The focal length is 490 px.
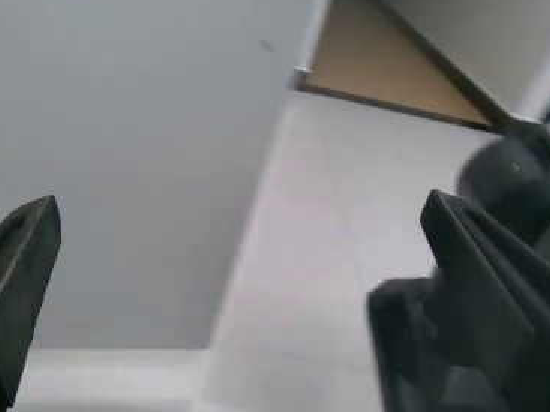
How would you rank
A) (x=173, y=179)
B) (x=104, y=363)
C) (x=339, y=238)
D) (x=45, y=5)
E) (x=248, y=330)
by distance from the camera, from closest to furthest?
(x=45, y=5), (x=173, y=179), (x=104, y=363), (x=248, y=330), (x=339, y=238)

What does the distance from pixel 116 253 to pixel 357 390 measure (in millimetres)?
511

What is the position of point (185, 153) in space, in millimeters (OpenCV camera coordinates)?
(-95, -55, 510)

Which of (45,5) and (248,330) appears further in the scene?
(248,330)

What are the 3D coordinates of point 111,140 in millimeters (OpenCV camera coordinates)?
(-165, -66, 480)

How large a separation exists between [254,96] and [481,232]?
0.407 meters

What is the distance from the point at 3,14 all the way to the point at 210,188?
0.846 feet

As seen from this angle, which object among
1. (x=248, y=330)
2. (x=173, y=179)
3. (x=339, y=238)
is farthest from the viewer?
(x=339, y=238)

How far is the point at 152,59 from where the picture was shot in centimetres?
44.8

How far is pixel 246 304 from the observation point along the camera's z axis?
93.8 centimetres

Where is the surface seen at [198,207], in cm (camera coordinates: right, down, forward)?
(-8.8, 0.2, 55.3)

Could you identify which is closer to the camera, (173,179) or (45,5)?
(45,5)

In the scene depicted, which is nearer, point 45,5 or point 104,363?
point 45,5

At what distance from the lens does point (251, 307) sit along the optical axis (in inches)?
36.80

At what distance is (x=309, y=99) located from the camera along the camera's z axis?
194.6 centimetres

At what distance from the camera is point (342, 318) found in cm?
99.7

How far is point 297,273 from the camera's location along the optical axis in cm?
106.6

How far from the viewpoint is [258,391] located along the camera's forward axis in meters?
0.788

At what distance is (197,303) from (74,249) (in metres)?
0.183

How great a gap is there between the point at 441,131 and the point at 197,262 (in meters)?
1.685

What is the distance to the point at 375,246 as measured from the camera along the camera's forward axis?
123.8cm

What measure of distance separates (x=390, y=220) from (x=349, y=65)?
3.958 ft

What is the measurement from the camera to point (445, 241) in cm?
11.8
